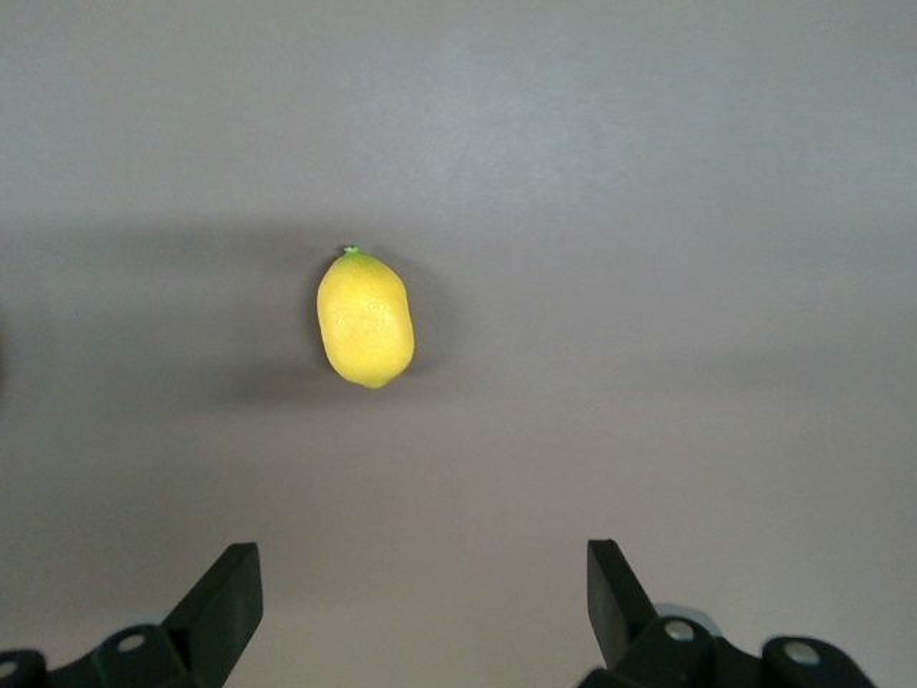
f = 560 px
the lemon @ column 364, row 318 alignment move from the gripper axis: 2 inches left / 2 inches up
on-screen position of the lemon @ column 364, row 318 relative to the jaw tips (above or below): above
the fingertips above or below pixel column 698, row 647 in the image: above
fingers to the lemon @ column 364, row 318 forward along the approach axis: 7 inches
